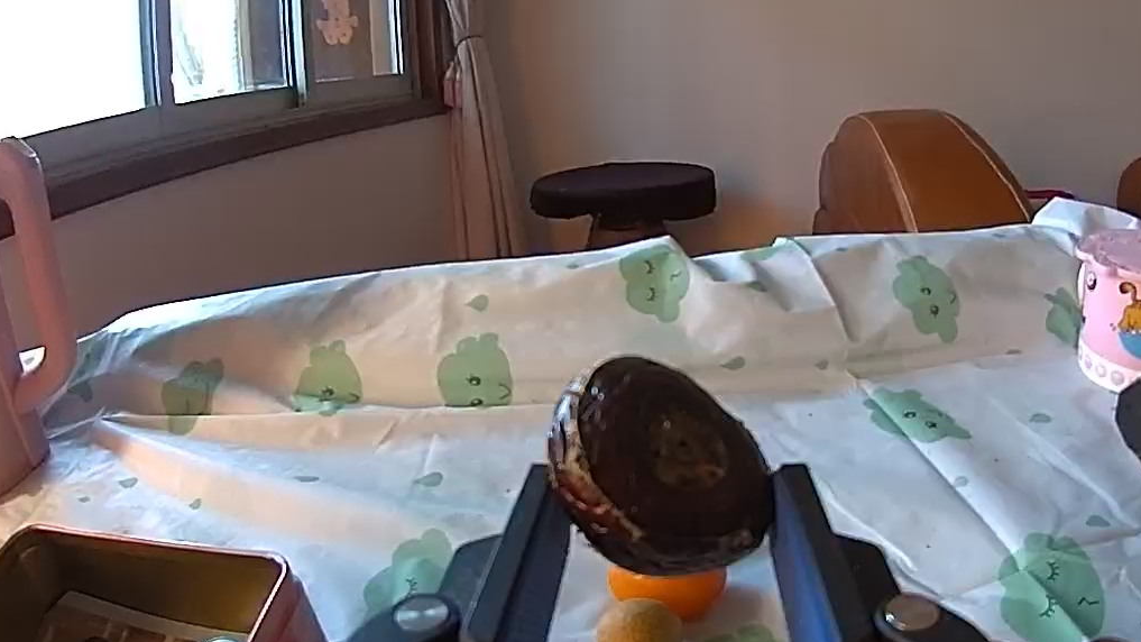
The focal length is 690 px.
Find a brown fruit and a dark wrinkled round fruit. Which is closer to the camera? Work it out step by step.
Brown fruit: pixel (640, 633), depth ≈ 19.6 cm
Dark wrinkled round fruit: pixel (659, 476), depth ≈ 10.6 cm
Comparison: 10.6 < 19.6
Closer: dark wrinkled round fruit
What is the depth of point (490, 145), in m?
2.300
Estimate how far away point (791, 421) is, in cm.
35.6
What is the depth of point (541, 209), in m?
2.094
